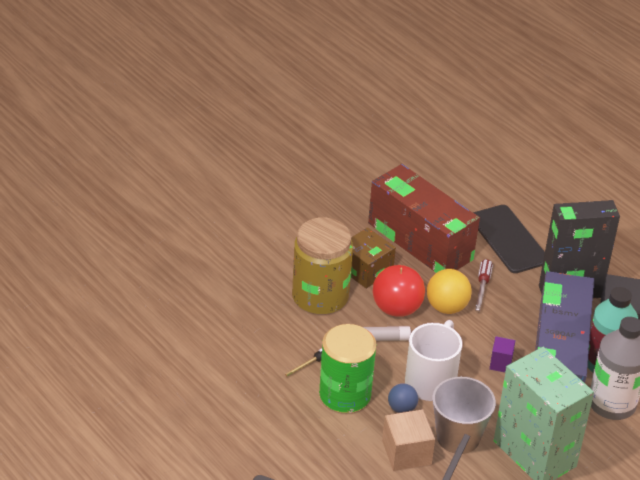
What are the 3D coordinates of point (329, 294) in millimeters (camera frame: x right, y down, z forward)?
(14, 80, 2425)

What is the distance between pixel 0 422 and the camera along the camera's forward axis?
89.45 inches

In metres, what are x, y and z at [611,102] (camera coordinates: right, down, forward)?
(0.510, -0.240, 2.882)

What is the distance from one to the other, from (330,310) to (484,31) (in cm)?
80.8

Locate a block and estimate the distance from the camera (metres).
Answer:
[502,354], 2.362 metres

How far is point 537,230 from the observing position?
103.21 inches

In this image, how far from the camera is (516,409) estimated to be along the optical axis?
7.240 ft

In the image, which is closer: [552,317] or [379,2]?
[552,317]

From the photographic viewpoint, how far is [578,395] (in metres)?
2.15

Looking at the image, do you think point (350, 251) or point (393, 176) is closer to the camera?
point (350, 251)

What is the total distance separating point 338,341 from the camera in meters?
2.26

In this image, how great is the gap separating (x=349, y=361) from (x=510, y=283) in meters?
0.39

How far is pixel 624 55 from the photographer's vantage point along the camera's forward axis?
299.0 cm

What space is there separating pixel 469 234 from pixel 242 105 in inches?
20.86

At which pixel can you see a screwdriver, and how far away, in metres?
(483, 281), 2.509 metres

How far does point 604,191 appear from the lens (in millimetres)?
2701

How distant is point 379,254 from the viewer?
2.49m

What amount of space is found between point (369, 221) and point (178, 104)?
43.4 cm

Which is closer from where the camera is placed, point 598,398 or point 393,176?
point 598,398
